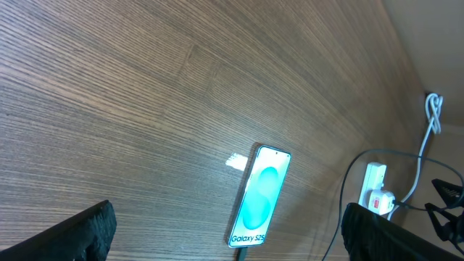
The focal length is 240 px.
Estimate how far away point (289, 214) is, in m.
0.394
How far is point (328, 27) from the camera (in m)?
0.365
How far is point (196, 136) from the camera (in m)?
0.262
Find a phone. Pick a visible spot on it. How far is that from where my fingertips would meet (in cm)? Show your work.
Where the fingertips would meet: pixel (230, 214), depth: about 9.5 cm
Phone: pixel (271, 159), depth: about 33.0 cm
Ahead = object depth - fingertip depth = 33.0 - 9.5 = 23.5 cm
Right of the fingertips: about 5.6 cm
Down from the fingertips: about 0.5 cm
Straight-line distance = sqrt(ahead^2 + right^2 + down^2) = sqrt(23.5^2 + 5.6^2 + 0.5^2) = 24.2 cm
